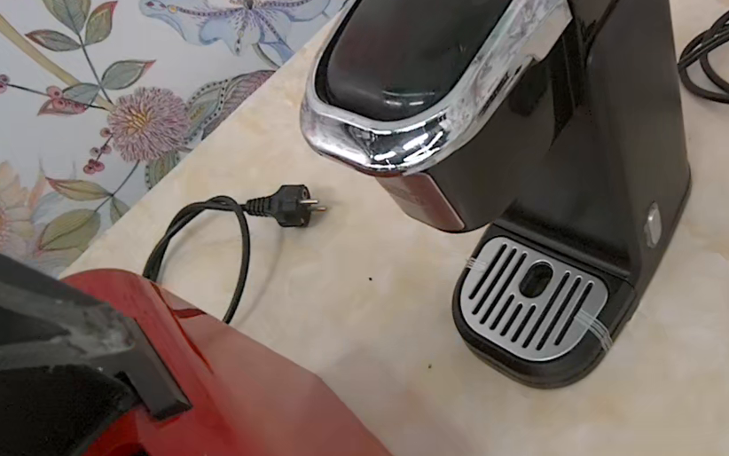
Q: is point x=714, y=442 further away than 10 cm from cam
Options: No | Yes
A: Yes
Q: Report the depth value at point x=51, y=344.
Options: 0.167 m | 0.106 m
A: 0.167 m
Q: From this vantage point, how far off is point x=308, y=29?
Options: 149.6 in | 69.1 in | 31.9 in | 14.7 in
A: 31.9 in
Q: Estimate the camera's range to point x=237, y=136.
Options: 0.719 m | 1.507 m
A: 0.719 m
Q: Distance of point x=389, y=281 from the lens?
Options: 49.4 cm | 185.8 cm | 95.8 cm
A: 49.4 cm
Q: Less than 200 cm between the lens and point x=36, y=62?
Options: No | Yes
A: Yes
